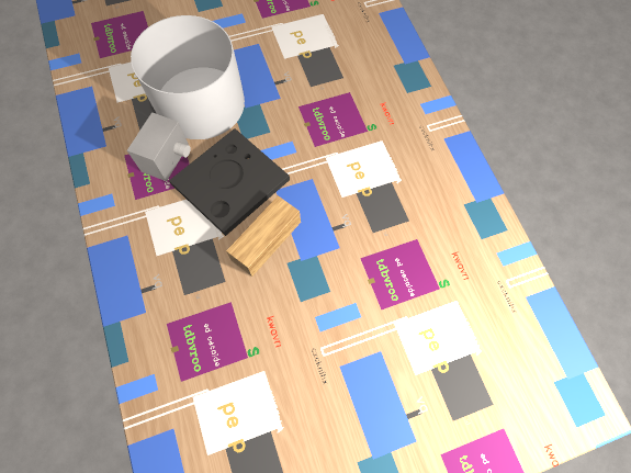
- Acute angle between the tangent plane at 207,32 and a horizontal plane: 90 deg
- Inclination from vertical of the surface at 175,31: 0 deg
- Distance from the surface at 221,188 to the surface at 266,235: 12.7 centimeters
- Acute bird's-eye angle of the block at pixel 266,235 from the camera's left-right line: 51 deg
